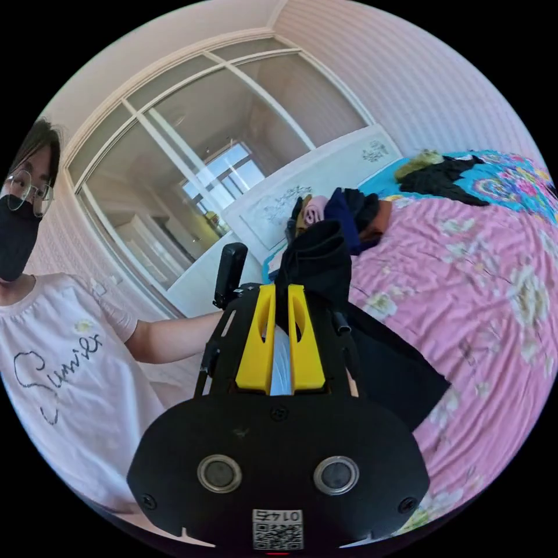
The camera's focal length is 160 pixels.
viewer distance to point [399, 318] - 31 cm
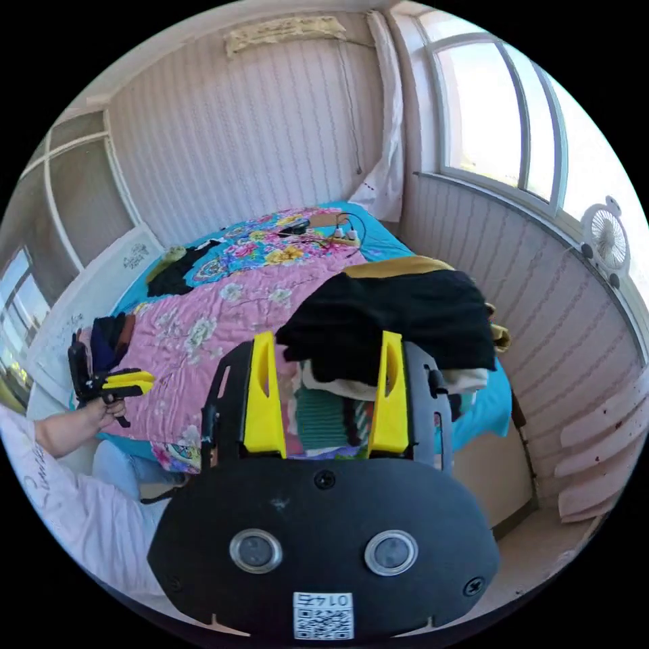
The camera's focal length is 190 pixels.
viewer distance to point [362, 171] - 141 cm
